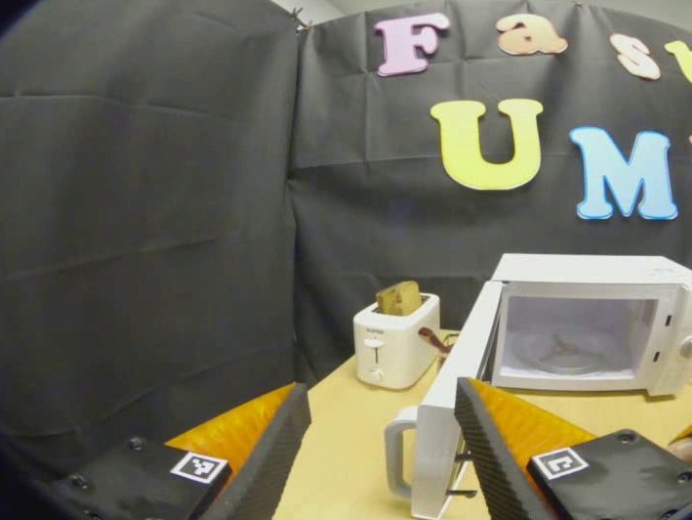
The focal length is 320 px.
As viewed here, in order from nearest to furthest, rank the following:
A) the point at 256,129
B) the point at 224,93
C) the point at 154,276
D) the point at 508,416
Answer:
the point at 508,416 → the point at 154,276 → the point at 224,93 → the point at 256,129

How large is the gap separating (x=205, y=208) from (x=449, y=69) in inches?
36.28

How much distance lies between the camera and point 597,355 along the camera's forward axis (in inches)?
18.79

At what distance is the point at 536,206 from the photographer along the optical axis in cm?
78.1

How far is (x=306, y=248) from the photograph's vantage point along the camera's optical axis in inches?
40.95

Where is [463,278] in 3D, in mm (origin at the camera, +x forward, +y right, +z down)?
(883, 349, 64)

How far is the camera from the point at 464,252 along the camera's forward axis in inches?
34.52

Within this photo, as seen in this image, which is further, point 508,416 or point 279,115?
point 279,115

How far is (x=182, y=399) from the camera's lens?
0.660m

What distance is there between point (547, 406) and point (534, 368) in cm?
9.9

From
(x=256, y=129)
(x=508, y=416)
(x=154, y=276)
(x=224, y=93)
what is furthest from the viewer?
(x=256, y=129)

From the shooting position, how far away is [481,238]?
855 millimetres

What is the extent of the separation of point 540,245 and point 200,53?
48.21 inches

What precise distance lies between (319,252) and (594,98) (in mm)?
1107

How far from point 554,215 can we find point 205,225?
0.987m

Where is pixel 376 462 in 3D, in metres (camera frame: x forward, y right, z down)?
(0.374, 0.034, 0.347)

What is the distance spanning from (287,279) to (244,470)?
37.23 inches

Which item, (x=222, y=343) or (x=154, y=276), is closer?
(x=154, y=276)

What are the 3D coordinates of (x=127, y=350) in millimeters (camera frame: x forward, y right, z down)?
(562, -513, 238)

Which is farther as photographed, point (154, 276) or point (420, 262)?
point (420, 262)

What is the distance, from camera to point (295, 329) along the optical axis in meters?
1.107

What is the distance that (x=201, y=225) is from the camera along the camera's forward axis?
2.467 ft

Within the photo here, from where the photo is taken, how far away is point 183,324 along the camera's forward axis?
69.9 cm
